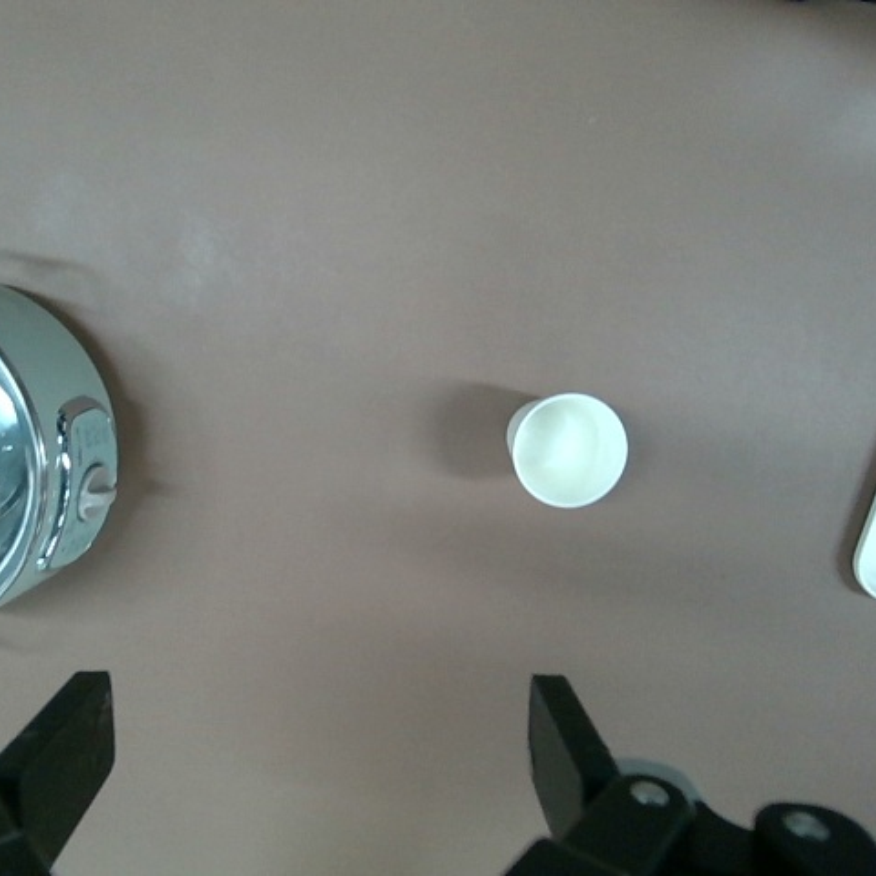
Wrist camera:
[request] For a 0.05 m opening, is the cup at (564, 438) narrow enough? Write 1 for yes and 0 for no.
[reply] 0
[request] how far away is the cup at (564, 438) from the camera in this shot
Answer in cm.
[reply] 48.2 cm
